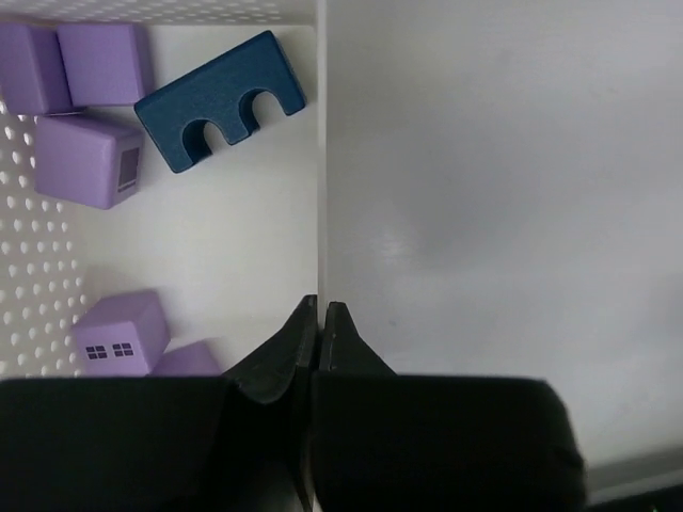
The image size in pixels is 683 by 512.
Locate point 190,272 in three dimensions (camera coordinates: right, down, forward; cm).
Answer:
(-8.0, 0.7, 22.2)

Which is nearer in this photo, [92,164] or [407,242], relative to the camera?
[92,164]

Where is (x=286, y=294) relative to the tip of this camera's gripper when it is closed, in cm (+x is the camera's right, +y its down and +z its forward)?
(-2.6, 0.4, 9.4)

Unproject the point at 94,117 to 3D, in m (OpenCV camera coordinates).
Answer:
(-0.107, -0.061, 0.179)

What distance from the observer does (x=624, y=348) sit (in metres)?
0.31

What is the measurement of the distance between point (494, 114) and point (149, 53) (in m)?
0.17

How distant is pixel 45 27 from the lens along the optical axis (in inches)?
6.41

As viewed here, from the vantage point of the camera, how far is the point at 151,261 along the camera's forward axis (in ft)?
0.69

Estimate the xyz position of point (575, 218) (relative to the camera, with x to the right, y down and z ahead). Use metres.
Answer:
(0.143, -0.026, 0.254)

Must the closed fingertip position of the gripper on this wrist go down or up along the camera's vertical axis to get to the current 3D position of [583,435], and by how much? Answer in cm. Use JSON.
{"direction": "down", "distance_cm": 13.0}

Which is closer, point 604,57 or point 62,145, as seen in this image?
point 62,145

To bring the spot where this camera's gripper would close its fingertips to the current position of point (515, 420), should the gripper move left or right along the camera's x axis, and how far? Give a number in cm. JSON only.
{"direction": "right", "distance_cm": 1.9}

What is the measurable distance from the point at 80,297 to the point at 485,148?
0.22 m

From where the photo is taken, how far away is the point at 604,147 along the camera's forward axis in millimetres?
237

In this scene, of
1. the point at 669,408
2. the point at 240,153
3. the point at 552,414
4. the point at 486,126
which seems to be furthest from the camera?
the point at 669,408

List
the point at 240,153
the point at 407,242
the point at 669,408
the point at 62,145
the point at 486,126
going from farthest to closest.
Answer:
the point at 669,408 > the point at 407,242 > the point at 486,126 > the point at 240,153 > the point at 62,145

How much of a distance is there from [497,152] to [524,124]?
20mm

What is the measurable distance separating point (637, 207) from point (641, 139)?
0.142ft

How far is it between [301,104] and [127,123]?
0.08 meters

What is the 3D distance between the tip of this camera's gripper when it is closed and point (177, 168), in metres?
0.09

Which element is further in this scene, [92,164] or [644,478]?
[644,478]

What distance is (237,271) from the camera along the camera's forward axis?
231 mm

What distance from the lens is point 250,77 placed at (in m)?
0.17

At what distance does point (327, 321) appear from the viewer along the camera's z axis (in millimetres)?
117

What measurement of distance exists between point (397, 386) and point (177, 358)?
0.22 m

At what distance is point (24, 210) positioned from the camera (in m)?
0.17

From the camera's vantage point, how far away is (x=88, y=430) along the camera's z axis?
0.102ft
